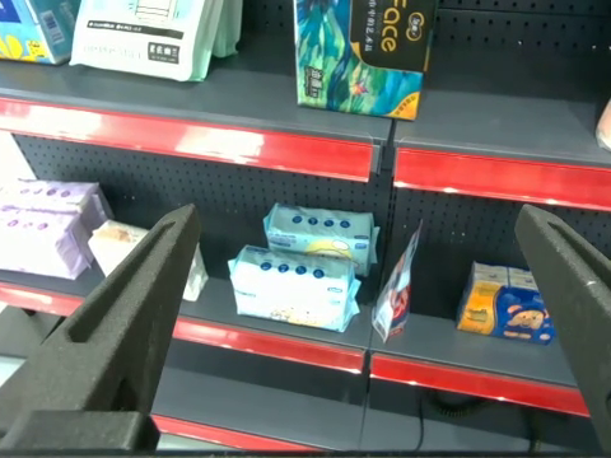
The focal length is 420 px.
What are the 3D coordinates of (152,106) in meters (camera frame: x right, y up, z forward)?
(-0.171, 0.137, 0.479)

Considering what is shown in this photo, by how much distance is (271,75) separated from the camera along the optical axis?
1.803 ft

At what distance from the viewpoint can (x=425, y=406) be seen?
1003 mm

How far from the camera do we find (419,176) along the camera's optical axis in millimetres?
423

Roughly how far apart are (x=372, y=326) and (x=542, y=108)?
0.439 meters

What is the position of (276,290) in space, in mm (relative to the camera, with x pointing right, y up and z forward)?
(-48, -103, 703)

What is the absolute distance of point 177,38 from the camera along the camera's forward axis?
518 mm

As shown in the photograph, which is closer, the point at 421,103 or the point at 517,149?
the point at 517,149

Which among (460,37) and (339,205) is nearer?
(460,37)

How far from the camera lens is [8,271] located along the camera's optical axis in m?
0.891

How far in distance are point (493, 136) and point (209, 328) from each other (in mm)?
561

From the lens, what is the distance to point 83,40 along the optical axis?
555 millimetres

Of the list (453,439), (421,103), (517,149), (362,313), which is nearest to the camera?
(517,149)

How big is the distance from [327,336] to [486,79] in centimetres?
46.7

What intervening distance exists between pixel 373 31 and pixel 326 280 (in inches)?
15.61

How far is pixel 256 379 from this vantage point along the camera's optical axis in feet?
3.536

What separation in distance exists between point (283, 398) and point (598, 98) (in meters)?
0.900

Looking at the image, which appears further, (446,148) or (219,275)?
(219,275)

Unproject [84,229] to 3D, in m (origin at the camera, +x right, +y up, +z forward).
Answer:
(-0.444, -0.002, 0.867)

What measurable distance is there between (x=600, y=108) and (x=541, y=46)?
0.570 feet

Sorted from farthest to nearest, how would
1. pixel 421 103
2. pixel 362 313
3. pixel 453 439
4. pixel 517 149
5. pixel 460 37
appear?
pixel 453 439 > pixel 362 313 > pixel 460 37 > pixel 421 103 > pixel 517 149

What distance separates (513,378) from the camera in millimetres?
657

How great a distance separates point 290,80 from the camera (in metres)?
0.535
